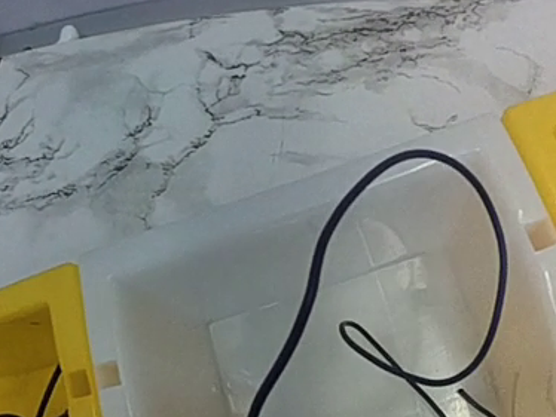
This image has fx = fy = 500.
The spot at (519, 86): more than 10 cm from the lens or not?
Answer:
yes
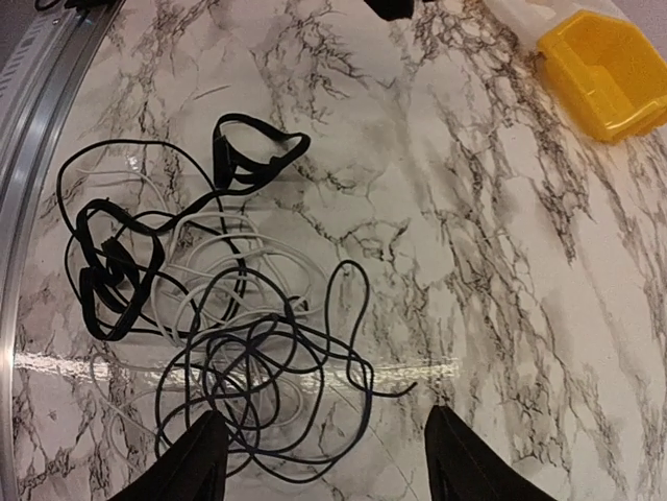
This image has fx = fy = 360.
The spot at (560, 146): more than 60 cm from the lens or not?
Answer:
no
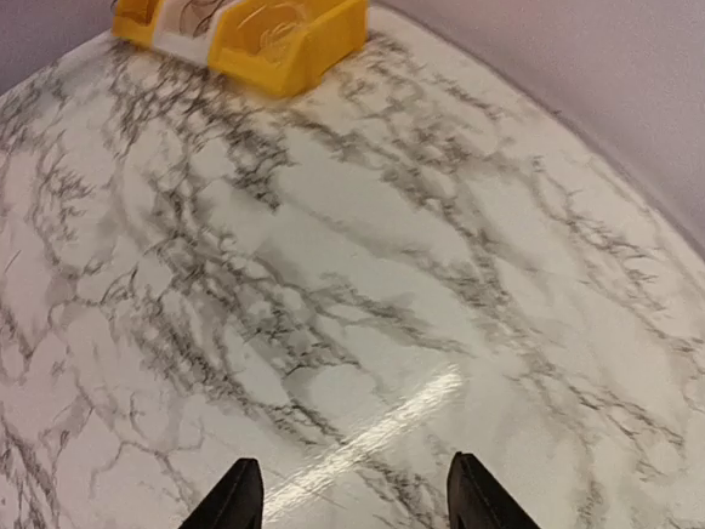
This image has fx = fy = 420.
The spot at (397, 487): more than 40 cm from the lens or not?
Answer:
no
